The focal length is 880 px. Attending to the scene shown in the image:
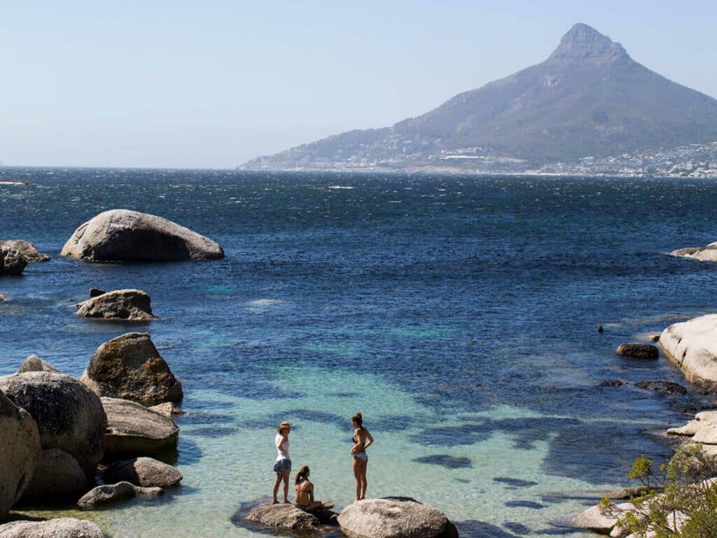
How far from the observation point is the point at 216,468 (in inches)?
990

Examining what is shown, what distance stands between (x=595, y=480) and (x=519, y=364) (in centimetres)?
1344

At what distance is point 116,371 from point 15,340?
11.8m

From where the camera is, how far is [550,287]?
5912cm

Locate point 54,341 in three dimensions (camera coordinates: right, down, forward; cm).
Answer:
(-1384, 330, 4003)

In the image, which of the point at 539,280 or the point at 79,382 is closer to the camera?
the point at 79,382

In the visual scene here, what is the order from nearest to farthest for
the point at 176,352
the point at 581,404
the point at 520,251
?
1. the point at 581,404
2. the point at 176,352
3. the point at 520,251

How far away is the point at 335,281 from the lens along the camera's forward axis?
200 ft

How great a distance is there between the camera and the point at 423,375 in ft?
118

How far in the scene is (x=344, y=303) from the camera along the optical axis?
52156 millimetres

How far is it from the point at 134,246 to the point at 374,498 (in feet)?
156

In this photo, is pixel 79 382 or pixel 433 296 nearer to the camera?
pixel 79 382

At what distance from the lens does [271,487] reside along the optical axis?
2383 centimetres

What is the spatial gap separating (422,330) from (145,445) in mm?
21045

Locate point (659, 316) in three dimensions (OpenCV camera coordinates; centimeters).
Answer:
(1677, 264, 4906)

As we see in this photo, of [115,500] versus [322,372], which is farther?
[322,372]

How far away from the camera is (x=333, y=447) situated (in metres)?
27.2

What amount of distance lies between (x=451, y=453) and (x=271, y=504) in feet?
22.5

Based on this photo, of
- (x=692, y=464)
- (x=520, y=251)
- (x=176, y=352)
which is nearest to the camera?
(x=692, y=464)

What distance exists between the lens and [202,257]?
225ft

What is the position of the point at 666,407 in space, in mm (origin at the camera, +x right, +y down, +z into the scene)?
(11188, 5028, 31984)

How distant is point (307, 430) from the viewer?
2878 centimetres

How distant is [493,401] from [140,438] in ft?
43.4
